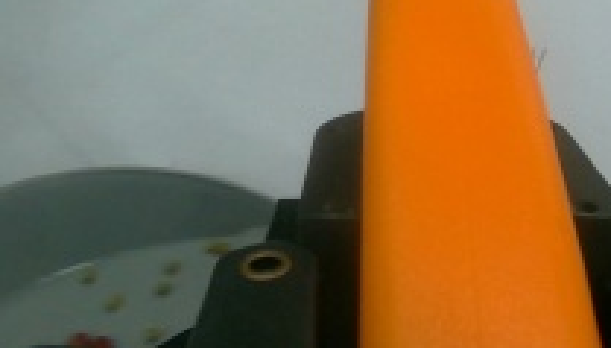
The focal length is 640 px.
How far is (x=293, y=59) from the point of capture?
0.984 ft

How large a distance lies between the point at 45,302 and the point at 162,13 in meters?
0.175

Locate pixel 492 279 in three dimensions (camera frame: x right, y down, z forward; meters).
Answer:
(0.020, 0.011, 0.068)

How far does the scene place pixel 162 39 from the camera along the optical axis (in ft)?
1.109

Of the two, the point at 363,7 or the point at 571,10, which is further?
the point at 363,7

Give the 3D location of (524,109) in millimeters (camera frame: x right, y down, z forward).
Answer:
(29, -8, 81)

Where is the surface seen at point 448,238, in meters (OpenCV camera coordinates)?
(0.016, 0.007, 0.072)

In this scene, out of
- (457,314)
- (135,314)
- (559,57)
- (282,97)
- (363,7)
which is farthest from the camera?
(363,7)

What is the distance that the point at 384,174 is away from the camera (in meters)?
0.079

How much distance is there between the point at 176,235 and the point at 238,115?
0.064 metres

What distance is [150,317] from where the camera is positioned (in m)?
0.227

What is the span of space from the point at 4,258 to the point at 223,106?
0.104 metres

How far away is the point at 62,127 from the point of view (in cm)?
31.1

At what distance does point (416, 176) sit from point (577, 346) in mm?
26

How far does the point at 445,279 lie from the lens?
0.069m

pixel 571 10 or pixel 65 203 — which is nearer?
pixel 65 203

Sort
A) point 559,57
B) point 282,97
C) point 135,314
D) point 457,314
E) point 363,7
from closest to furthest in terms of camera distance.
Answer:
point 457,314, point 135,314, point 559,57, point 282,97, point 363,7

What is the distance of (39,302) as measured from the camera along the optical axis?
245mm

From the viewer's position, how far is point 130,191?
251 millimetres

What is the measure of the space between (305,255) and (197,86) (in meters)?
0.240

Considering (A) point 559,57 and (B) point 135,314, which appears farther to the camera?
(A) point 559,57

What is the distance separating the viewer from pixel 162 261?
0.241 metres

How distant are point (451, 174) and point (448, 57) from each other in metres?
0.019
